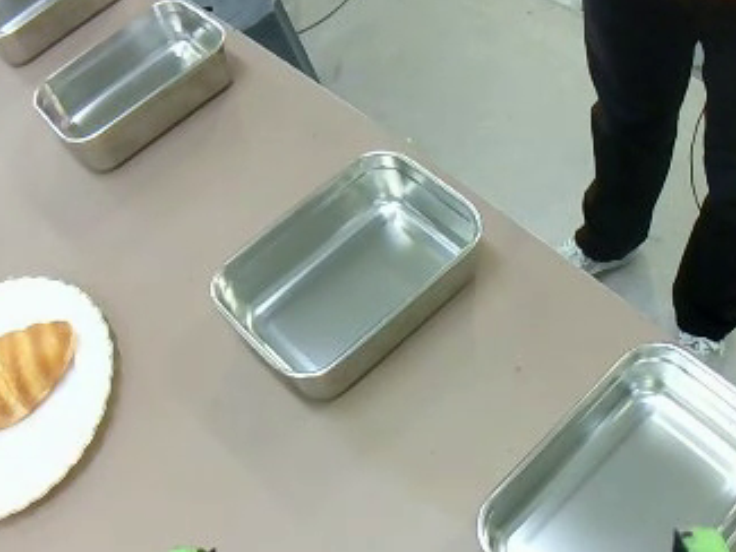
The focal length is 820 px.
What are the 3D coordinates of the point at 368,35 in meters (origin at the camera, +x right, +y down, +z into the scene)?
(-0.004, -0.681, 2.235)

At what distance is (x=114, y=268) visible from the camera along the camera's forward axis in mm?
687

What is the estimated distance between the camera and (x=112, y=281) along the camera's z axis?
679mm

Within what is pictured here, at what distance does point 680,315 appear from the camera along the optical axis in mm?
1467

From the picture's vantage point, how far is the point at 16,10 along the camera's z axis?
3.079 feet

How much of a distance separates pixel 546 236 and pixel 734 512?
4.273 feet

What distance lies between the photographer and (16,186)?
0.771 m

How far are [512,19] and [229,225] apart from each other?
170.3 cm

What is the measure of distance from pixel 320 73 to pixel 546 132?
0.651 m

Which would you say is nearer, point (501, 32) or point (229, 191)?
point (229, 191)

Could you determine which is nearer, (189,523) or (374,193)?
(189,523)

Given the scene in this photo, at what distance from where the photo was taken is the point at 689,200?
172.5cm

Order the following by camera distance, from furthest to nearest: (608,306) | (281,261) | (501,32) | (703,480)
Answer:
1. (501,32)
2. (281,261)
3. (608,306)
4. (703,480)

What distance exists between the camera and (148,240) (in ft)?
2.289

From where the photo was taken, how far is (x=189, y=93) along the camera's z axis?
0.755 m

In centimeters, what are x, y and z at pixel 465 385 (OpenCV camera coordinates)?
(6.9, 7.7, 57.0)

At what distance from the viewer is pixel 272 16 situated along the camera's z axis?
1.619 m

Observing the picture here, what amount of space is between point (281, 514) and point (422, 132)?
154.9 centimetres

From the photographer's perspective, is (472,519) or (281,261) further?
(281,261)

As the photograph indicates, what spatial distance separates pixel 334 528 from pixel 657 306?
122.9 cm

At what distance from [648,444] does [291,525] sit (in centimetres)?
25.0

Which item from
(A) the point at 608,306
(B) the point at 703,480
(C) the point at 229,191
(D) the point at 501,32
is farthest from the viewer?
(D) the point at 501,32

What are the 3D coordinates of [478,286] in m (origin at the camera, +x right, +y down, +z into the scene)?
(0.084, 0.007, 0.614)
